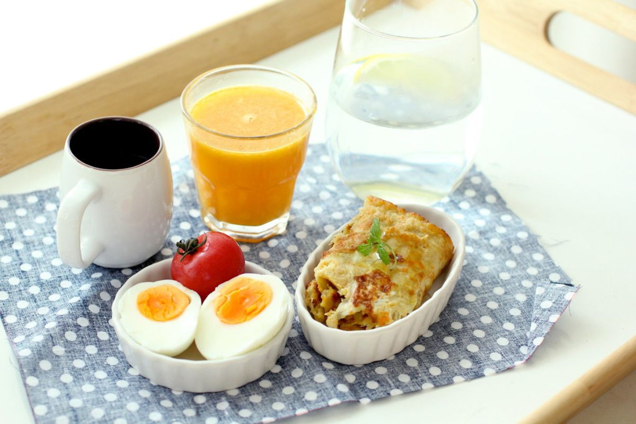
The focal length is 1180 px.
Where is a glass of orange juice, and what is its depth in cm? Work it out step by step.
Location: (247, 146)
Endpoints: (245, 240), (248, 64)
Size in the image = sqrt((248 - 245)^2 + (240 - 64)^2) = 176 px
True size: about 10.1 cm
Depth = focal length * true size / size in the image = 1180 * 10.1 / 176 = 67.7 cm
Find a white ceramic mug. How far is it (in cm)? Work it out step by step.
Location: (114, 194)
Endpoints: (105, 266), (124, 117)
Size in the image = sqrt((124 - 105)^2 + (266 - 117)^2) = 150 px
True size: about 8.2 cm
Depth = focal length * true size / size in the image = 1180 * 8.2 / 150 = 64.5 cm
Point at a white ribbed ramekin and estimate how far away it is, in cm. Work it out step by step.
Location: (197, 368)
Endpoints: (115, 330), (273, 365)
Size in the image = sqrt((273 - 115)^2 + (365 - 330)^2) = 162 px
True size: about 8.1 cm
Depth = focal length * true size / size in the image = 1180 * 8.1 / 162 = 59.0 cm
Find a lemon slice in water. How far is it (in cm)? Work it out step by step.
Location: (407, 73)
Endpoints: (359, 67), (451, 81)
Size in the image = sqrt((451 - 359)^2 + (81 - 67)^2) = 93 px
True size: about 5.4 cm
Depth = focal length * true size / size in the image = 1180 * 5.4 / 93 = 68.5 cm
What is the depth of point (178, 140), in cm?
76.6
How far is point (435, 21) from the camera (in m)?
0.716
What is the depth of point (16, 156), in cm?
72.3
